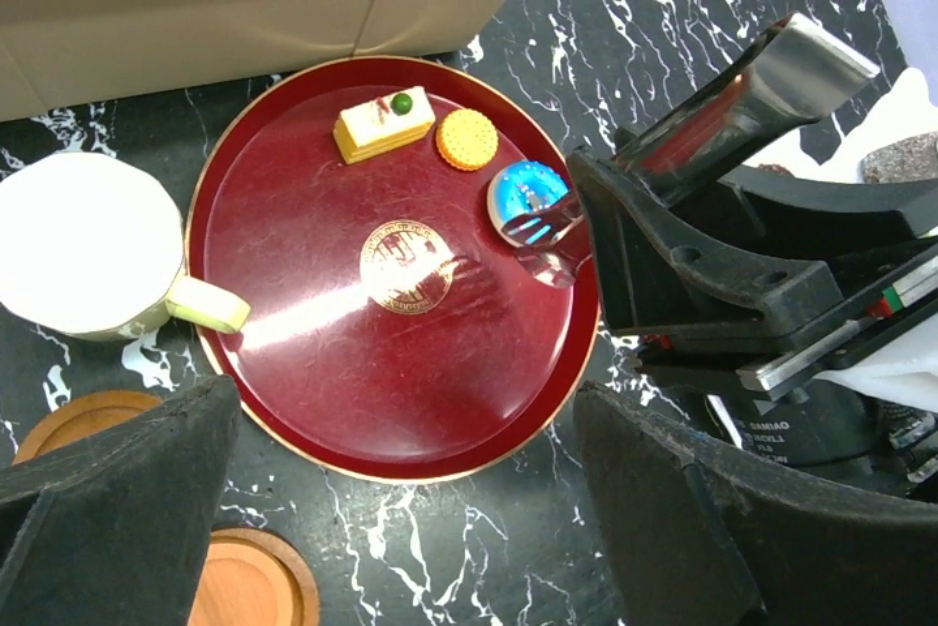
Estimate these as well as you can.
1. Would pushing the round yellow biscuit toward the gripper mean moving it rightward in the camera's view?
no
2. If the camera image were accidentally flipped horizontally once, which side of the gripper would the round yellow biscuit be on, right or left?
left
